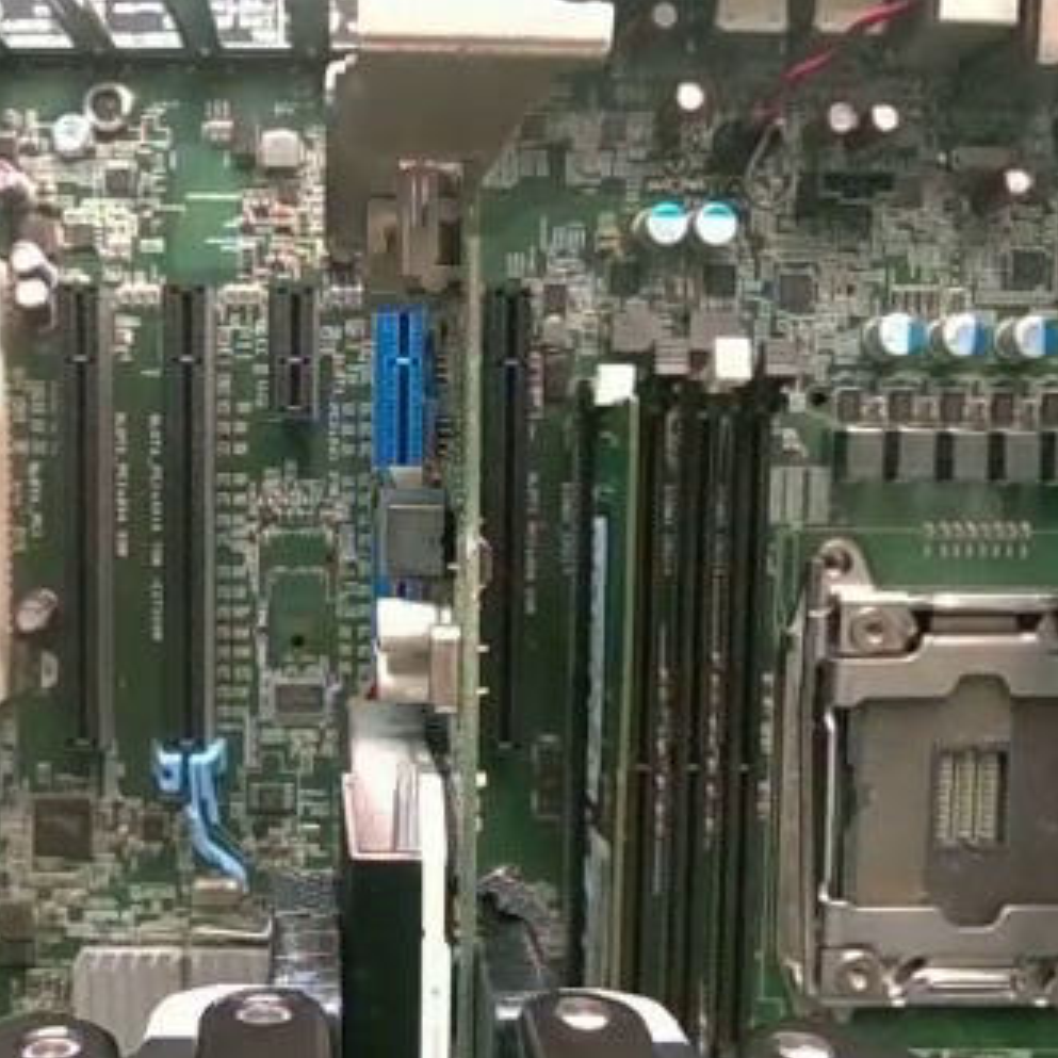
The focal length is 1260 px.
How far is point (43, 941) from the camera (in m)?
0.255
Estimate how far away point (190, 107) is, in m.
0.245
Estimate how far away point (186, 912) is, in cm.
25.4
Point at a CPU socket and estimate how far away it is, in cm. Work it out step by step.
Location: (966, 733)
Edges: (962, 1005), (973, 592)
Span in pixels = sqrt((973 - 962)^2 + (1005 - 592)^2) = 413 px
Physical span: about 8.4 cm
Distance from the camera = focal length * physical span / span in pixels = 1260 * 8.4 / 413 = 25.6 cm
